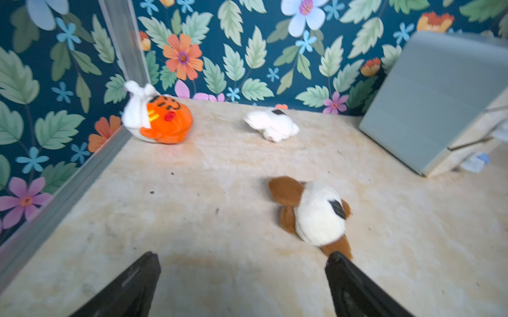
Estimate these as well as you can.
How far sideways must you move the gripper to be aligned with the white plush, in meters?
0.041 m to the right
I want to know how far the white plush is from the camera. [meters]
0.299 m
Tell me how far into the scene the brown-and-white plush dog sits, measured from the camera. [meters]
0.179 m
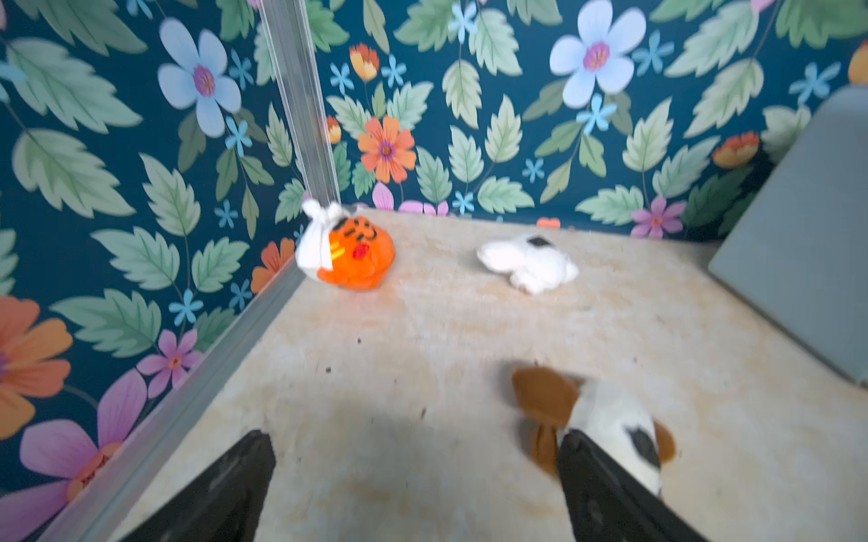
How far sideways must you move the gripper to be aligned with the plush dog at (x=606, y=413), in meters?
0.111 m to the right
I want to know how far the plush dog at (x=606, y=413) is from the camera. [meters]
0.182 m
